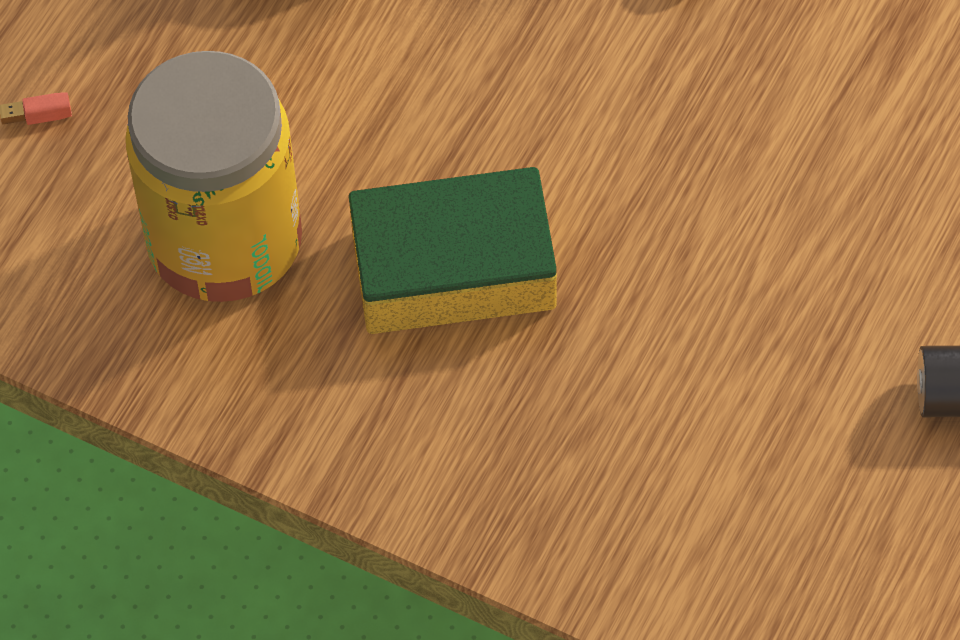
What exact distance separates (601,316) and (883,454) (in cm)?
14.9

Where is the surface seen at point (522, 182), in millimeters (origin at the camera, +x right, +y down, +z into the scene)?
(20, -65, 1627)

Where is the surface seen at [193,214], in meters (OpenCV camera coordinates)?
(-0.130, -0.048, 1.567)

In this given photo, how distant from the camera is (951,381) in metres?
1.576

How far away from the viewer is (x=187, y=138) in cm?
155.4

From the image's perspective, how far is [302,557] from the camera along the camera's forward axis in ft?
8.218

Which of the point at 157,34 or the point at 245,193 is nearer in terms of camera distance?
the point at 245,193

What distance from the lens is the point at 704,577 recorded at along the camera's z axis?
1564 mm

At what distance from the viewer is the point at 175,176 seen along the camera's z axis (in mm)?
1547

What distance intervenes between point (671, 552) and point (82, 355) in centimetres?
29.4

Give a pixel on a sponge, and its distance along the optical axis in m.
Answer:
(453,250), 1.610 m

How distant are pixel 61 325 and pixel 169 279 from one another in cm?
5.6

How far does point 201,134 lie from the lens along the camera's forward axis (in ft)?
5.100

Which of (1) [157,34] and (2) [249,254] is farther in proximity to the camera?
(1) [157,34]

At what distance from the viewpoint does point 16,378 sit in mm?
1623

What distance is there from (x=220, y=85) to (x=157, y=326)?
0.134 m

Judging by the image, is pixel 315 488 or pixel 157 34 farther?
pixel 157 34

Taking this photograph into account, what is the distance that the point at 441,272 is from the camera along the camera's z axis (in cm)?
160.4
